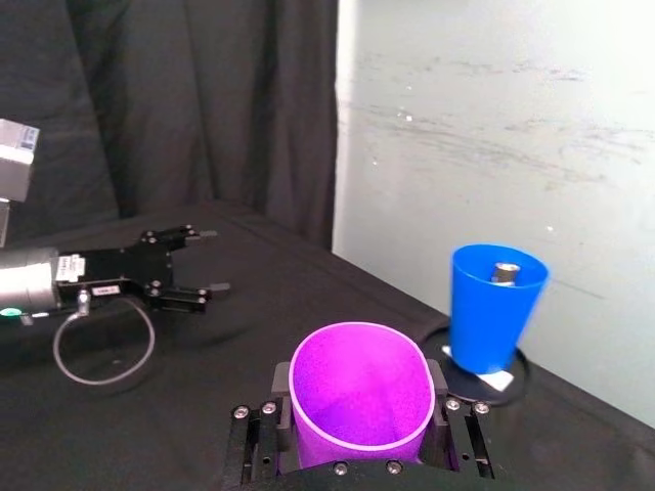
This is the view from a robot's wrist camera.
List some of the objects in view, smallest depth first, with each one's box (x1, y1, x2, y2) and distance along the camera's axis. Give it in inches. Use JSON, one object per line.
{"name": "blue cup", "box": [450, 244, 549, 374], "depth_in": 10.5}
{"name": "black round coaster", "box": [421, 328, 530, 406], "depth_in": 11.4}
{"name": "white paper piece", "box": [442, 346, 514, 392], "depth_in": 11.4}
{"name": "battery", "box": [491, 262, 521, 286], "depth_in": 11.6}
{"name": "white paper piece", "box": [56, 255, 86, 282], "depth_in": 14.4}
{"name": "white paper piece", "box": [92, 285, 121, 297], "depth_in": 14.7}

